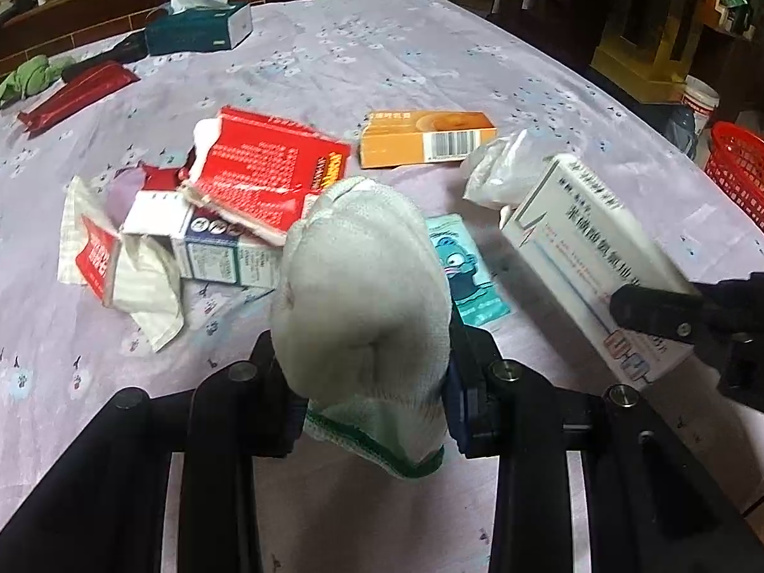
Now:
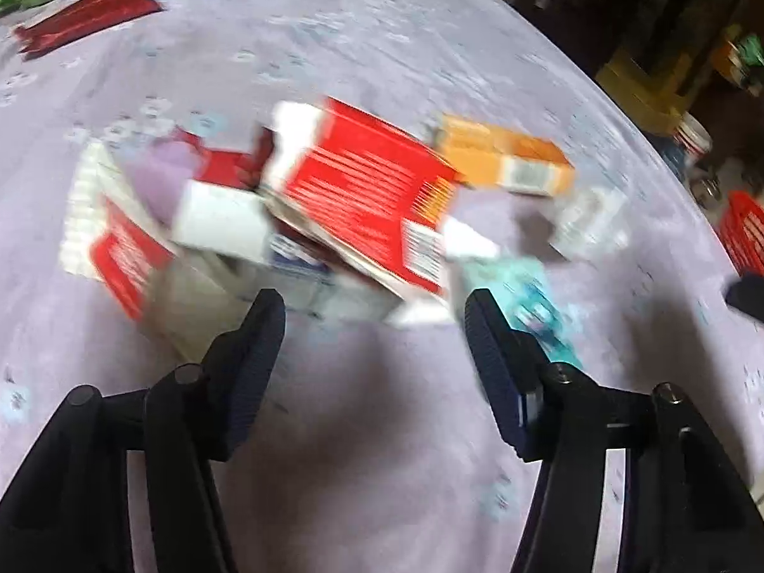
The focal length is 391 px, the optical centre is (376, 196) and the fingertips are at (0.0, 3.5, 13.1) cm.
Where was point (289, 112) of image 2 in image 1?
[201, 126]
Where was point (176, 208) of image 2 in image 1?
[128, 212]
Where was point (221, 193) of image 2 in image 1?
[158, 195]
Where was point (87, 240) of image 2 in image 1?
[75, 255]
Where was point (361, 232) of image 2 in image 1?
[256, 205]
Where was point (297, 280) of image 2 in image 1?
[214, 252]
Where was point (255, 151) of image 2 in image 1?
[186, 163]
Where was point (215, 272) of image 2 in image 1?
[158, 255]
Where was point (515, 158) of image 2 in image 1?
[436, 133]
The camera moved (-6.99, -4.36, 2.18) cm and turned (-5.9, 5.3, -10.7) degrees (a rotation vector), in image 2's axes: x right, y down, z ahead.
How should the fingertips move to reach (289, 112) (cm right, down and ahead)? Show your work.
In image 1: (201, 126)
Lens distortion: too large to triangulate
Depth by eye ≈ 16.7 cm
Right of the camera = (x − centre x) × depth / focal length = (289 − 376) × 16.7 / 391 = -3.7 cm
Down from the camera = (y − centre y) × depth / focal length = (112 − 196) × 16.7 / 391 = -3.6 cm
From the fingertips = (right, down, depth) − fingertips = (-3.7, -3.6, 16.7) − (0.0, 3.5, 13.1) = (-3.7, -7.1, 3.6) cm
Between the fingers? no
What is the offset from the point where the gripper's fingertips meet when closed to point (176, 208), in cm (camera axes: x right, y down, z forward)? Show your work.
In image 1: (128, 212)
Lens distortion: too large to triangulate
Depth by eye ≈ 15.7 cm
Right of the camera ≈ -8.8 cm
Down from the camera ≈ 0.6 cm
From the fingertips = (right, down, depth) − fingertips = (-8.8, 0.6, 15.7) − (0.0, 3.5, 13.1) = (-8.8, -2.9, 2.6) cm
Between the fingers? no
